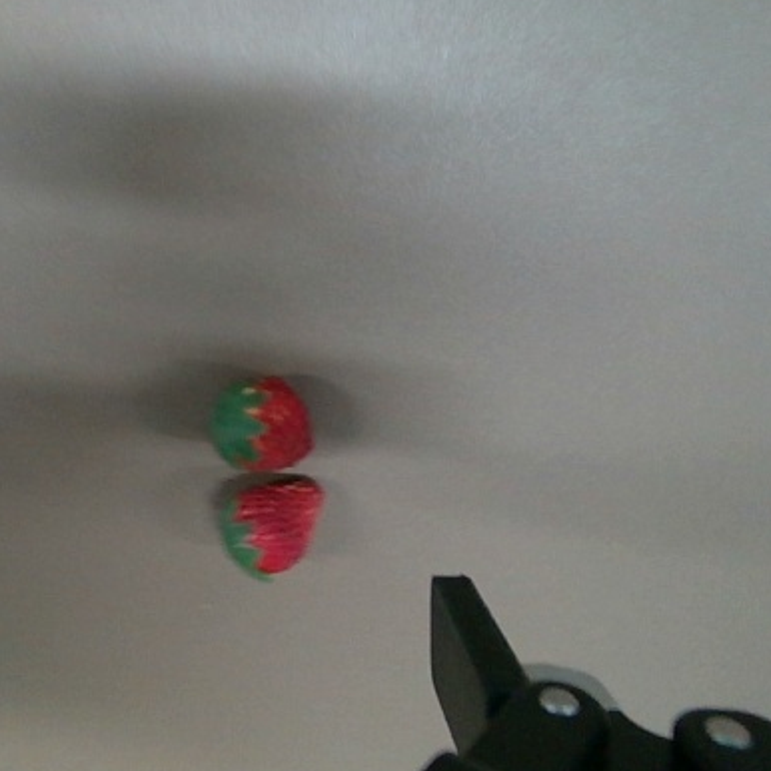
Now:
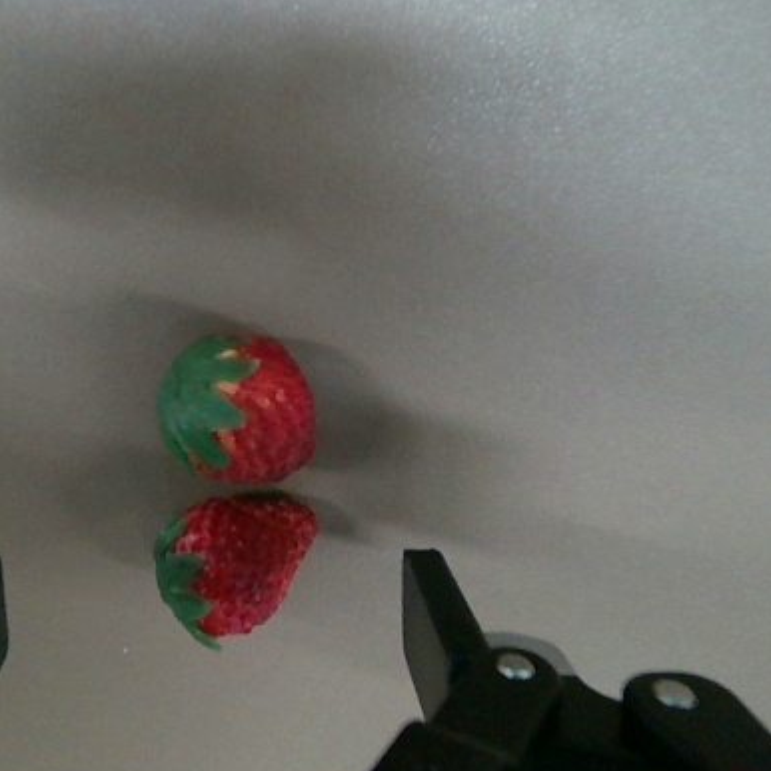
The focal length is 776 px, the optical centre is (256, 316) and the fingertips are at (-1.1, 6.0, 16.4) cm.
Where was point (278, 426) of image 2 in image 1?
[288, 430]
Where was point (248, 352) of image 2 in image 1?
[263, 388]
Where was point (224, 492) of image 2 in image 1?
[259, 478]
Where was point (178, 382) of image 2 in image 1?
[219, 411]
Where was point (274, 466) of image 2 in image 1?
[289, 456]
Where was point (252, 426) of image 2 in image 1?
[272, 432]
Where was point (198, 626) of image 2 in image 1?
[254, 569]
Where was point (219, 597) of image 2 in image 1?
[265, 547]
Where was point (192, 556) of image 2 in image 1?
[243, 523]
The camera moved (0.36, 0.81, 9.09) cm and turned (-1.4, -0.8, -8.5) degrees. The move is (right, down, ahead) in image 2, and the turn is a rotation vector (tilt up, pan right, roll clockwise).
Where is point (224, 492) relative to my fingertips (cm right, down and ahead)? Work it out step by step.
Same point in image 1: (259, 478)
Lens distortion: small
With the camera's turn undone = (259, 478) rotated by (1.4, 0.8, 8.5) degrees = (247, 458)
Shift in y = 458 - 492 = -34 px
Pixels from centre = 458 - 316 = 142 px
Depth = (focal length × move down - pixels from centre × move ahead) / shift = (776 × 0.81 - 142 × 9.09) / (-34) = (628.56 - 1290.78) / (-34) = -662.22 / (-34) = 19.5 cm
Right of the camera = (x - centre x) × depth / focal length = (224 - 256) × 19.5 / 776 = -0.8 cm
Down from the camera = (y - centre y) × depth / focal length = (492 - 316) × 19.5 / 776 = 4.4 cm
Offset = (right, down, depth) - fingertips = (-0.8, 4.4, 19.5) - (-1.1, 6.0, 16.4) = (0.3, -1.6, 3.1) cm
Would closing now pinch that exact spot? no
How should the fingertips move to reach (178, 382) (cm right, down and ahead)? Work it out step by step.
Same point in image 1: (219, 411)
Lens distortion: small
With the camera's turn undone = (219, 411) rotated by (1.4, 0.8, 8.5) degrees = (218, 386)
Shift in x = 218 - 178 = 40 px
Pixels from centre = 218 - 256 = -38 px
Depth = (focal length × move right - pixels from centre × move ahead) / shift = (776 × 0.36 - (-38) × 9.09) / 40 = (279.36 - (-345.42)) / 40 = 624.78 / 40 = 15.6 cm
Right of the camera = (x - centre x) × depth / focal length = (178 - 256) × 15.6 / 776 = -1.6 cm
Down from the camera = (y - centre y) × depth / focal length = (382 - 316) × 15.6 / 776 = 1.3 cm
Offset = (right, down, depth) - fingertips = (-1.6, 1.3, 15.6) - (-1.1, 6.0, 16.4) = (-0.5, -4.7, -0.8) cm
Would closing now pinch that exact spot? no
